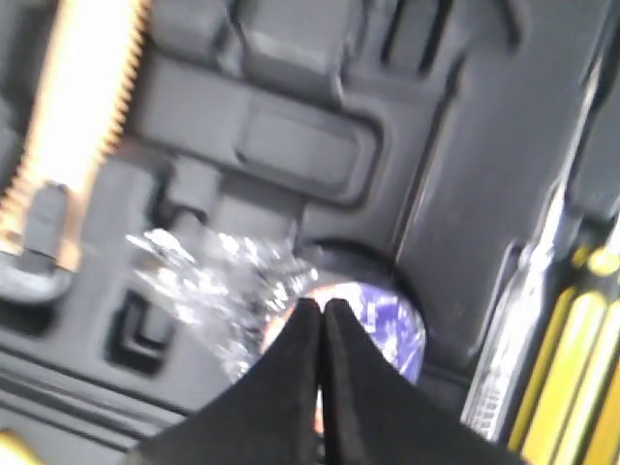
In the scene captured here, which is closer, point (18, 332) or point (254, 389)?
point (254, 389)

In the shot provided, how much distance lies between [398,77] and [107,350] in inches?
5.17

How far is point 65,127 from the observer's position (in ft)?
0.522

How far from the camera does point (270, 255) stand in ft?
0.512

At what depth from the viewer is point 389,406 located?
0.070 metres

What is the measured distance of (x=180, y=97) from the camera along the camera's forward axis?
0.165 m

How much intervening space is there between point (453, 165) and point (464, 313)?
4.8cm

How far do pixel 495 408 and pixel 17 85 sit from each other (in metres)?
0.191

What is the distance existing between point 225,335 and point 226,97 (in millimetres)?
80

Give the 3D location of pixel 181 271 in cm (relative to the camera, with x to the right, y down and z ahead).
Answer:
(-4.2, 1.9, 15.7)

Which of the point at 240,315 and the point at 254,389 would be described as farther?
the point at 240,315

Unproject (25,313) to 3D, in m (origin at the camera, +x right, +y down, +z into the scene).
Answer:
(-0.096, 0.034, 0.163)

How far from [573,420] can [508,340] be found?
0.108ft

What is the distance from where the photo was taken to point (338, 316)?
0.338 feet

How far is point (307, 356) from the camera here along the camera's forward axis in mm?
86

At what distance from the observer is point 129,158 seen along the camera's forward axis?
158mm

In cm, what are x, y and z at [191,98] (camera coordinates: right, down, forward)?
(-4.0, -4.0, 16.5)

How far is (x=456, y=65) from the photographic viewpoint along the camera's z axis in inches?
6.25

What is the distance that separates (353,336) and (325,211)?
71 mm

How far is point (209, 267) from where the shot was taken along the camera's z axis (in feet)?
0.516
